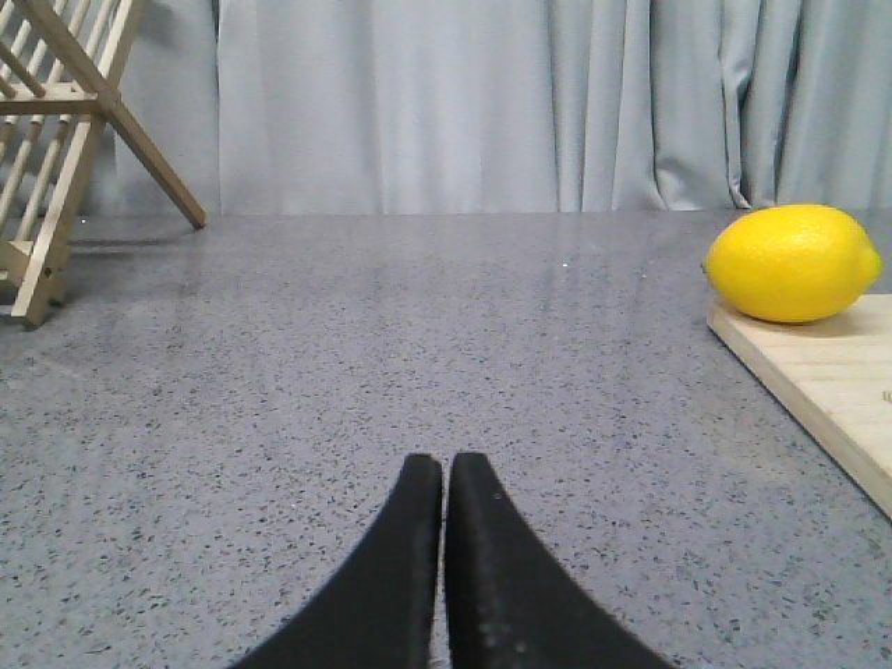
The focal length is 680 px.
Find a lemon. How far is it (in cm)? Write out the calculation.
Position in the image: (790, 264)
Opposite edges: (757, 211), (827, 315)
Size in the image = √((827 - 757)² + (315 - 211)²) = 125 px
Physical size ≈ 6.7 cm
Depth = focal length · physical size / size in the image = 680 · 6.7 / 125 = 36.4 cm
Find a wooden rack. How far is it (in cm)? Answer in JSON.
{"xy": [66, 48], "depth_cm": 48.0}
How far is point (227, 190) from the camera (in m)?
0.76
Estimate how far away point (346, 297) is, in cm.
51.2
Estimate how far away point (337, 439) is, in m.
0.32
